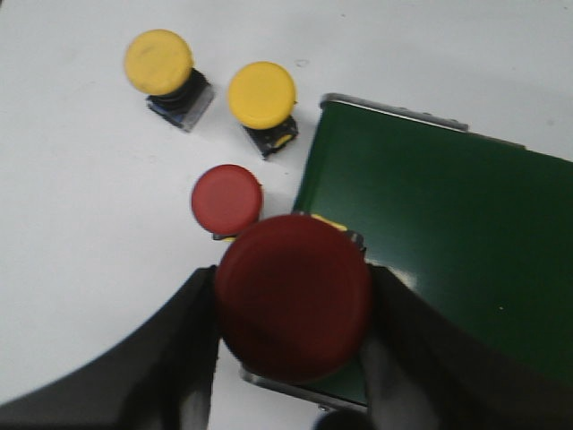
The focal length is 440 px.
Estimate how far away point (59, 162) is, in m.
0.313
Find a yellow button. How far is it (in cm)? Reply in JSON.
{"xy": [158, 63], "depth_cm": 24.4}
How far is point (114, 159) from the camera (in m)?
0.312
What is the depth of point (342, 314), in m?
0.107
